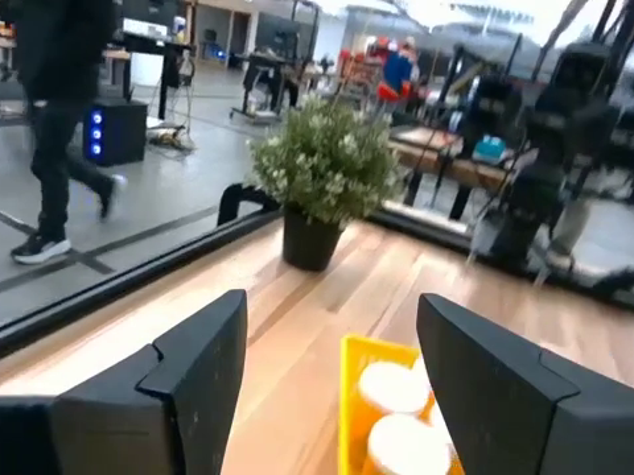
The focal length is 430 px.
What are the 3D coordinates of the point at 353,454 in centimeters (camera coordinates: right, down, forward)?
(2.4, 14.4, 28.3)

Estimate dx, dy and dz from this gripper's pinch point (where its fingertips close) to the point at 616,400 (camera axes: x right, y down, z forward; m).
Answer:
(0.035, 0.002, -0.050)

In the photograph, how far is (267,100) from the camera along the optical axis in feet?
16.089

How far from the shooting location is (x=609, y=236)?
128.47 inches

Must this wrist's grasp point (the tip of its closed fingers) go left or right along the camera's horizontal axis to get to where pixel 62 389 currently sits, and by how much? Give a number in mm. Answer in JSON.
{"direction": "left", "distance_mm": 194}

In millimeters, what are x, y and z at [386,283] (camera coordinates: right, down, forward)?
(93, 62, 582)

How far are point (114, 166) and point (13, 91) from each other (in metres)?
0.809

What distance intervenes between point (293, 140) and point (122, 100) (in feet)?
10.870

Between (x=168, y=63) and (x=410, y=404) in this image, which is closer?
(x=410, y=404)

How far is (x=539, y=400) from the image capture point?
63 millimetres

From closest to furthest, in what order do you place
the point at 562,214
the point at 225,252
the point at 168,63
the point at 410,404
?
the point at 410,404
the point at 225,252
the point at 562,214
the point at 168,63

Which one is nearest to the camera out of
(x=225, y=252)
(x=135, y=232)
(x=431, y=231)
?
(x=225, y=252)

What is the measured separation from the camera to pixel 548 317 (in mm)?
595

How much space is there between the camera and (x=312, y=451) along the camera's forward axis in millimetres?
309

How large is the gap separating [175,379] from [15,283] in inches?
81.28

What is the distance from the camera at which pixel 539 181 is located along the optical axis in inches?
25.97

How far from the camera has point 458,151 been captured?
1646 mm

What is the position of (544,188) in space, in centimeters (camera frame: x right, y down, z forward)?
(34.4, -7.5, 65.9)

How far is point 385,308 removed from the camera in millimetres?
522

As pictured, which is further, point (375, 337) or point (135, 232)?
point (135, 232)

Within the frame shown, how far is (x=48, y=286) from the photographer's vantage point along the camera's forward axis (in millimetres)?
1739

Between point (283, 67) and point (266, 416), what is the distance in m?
4.869

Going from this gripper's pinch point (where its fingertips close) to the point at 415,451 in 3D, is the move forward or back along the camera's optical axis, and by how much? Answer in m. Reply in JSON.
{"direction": "forward", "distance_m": 0.132}

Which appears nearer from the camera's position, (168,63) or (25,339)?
(25,339)

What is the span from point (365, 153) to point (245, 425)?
307mm

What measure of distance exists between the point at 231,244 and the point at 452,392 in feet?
1.710

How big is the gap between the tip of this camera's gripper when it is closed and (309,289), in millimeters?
416
